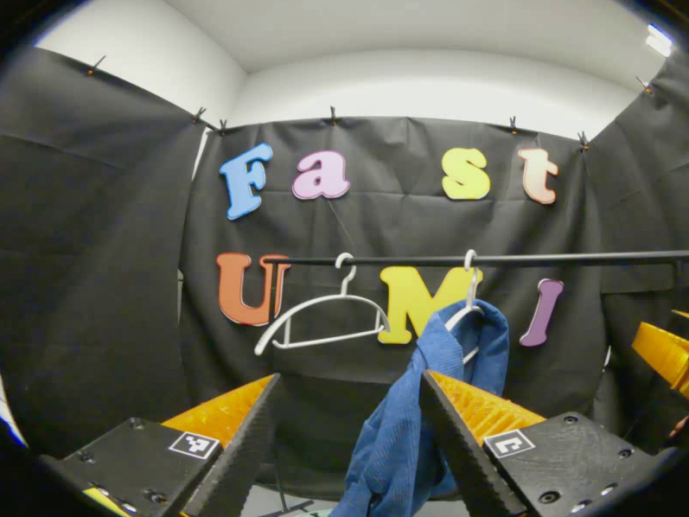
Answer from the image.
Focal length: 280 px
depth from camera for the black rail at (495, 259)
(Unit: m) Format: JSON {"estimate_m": 0.310}
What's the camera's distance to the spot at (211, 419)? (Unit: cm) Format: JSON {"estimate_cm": 8.6}
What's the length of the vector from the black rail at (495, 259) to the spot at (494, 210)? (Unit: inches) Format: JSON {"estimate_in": 26.2}
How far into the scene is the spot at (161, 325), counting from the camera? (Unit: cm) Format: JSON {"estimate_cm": 80.5}
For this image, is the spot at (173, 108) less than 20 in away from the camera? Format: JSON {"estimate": false}
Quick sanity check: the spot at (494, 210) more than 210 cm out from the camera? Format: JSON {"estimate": false}
